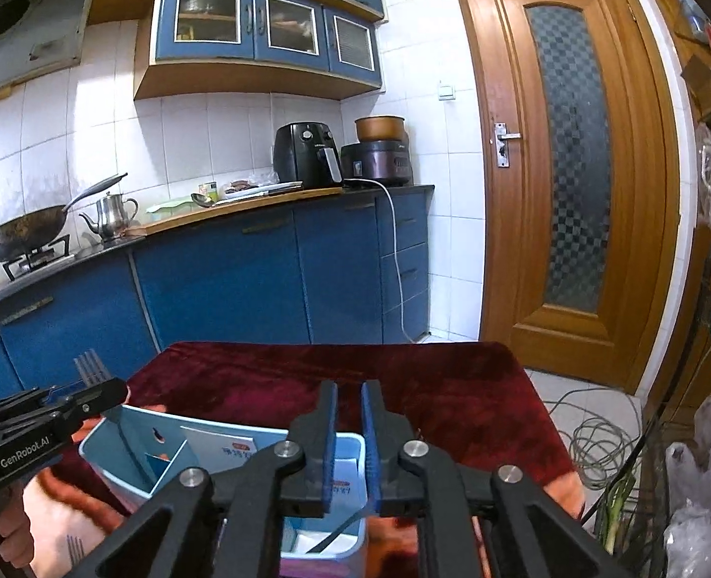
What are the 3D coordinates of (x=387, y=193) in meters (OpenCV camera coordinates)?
(0.117, -0.353, 1.097)

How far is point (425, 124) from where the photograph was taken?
1273mm

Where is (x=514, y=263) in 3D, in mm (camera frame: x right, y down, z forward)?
(644, -113, 1138)

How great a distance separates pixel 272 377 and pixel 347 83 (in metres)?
1.374

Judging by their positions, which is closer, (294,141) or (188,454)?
(188,454)

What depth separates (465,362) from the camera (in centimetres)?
37.8

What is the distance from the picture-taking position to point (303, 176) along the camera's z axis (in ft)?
3.537

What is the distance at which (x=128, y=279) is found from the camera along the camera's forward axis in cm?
54.3

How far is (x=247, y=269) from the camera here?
0.776 meters

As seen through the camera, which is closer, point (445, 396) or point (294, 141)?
point (445, 396)

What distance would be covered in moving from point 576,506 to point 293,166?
1.180 metres

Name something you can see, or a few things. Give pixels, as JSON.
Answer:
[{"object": "thin silver strip", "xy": [339, 531]}]

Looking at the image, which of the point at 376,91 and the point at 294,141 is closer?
the point at 294,141

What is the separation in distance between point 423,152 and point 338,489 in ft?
4.737

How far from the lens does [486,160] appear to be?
43.14 inches

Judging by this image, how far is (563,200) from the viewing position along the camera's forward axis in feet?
3.097

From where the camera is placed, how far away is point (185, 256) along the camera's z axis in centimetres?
64.1
